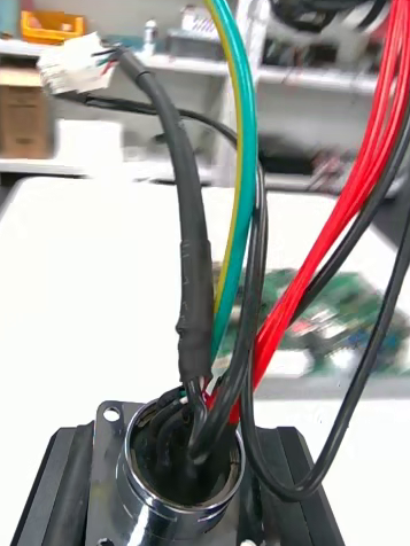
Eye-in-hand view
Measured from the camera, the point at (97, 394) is 18.7 inches away.
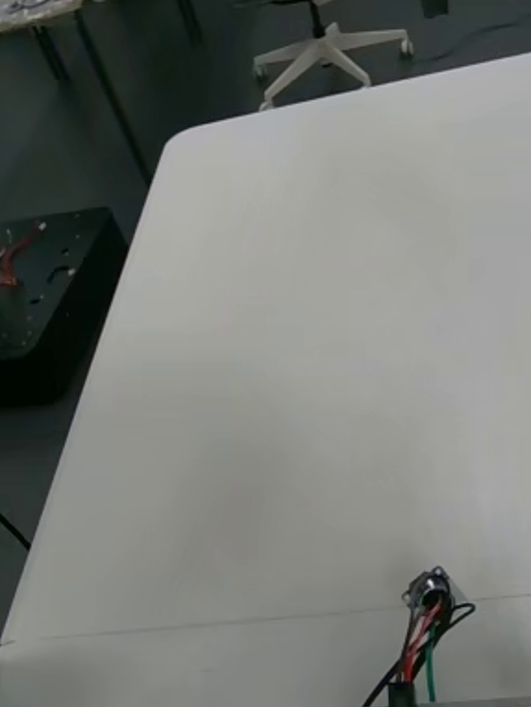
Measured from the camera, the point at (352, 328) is 29.6 inches away.
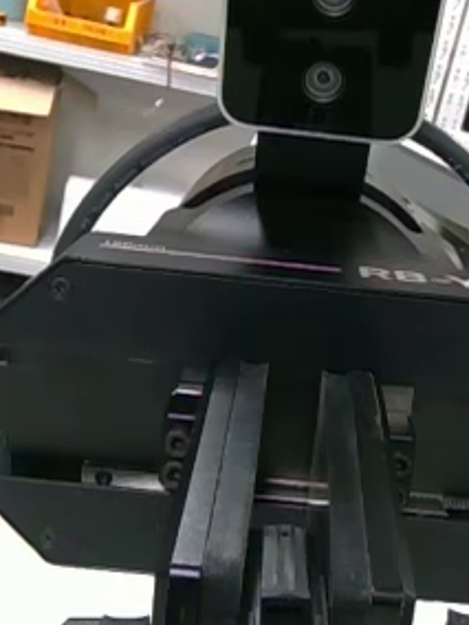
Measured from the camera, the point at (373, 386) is 6.3 inches away.
